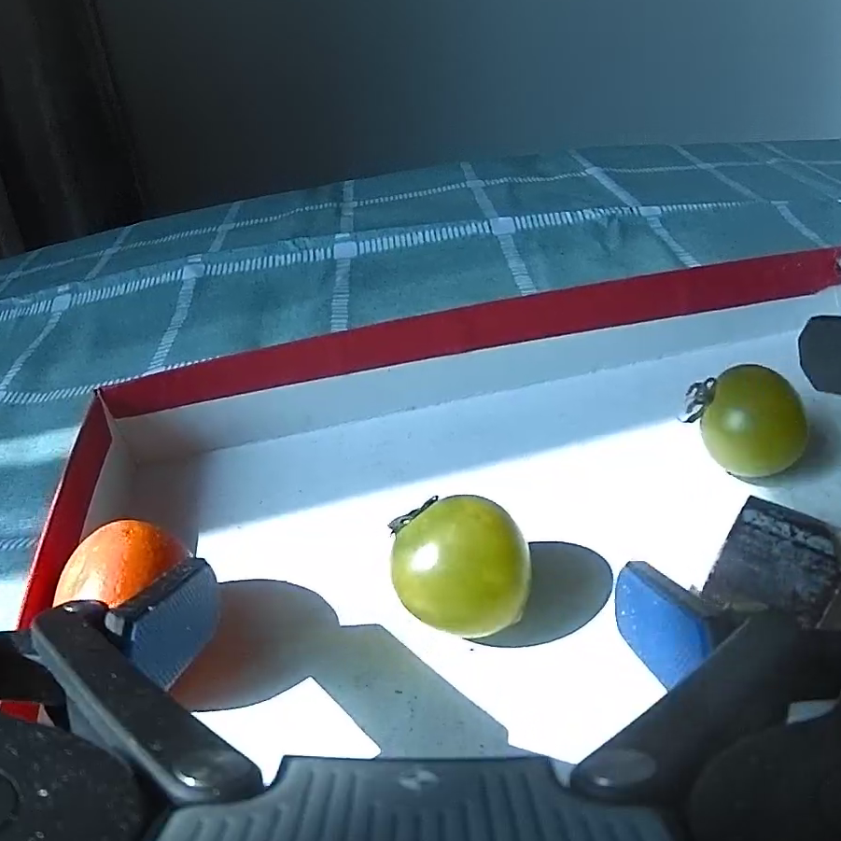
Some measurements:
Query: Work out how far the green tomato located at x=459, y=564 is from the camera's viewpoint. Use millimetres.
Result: 155 mm.
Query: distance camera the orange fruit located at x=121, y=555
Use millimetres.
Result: 151 mm.
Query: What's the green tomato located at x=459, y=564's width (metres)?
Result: 0.033 m.
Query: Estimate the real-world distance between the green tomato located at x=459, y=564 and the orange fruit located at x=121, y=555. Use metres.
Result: 0.080 m.
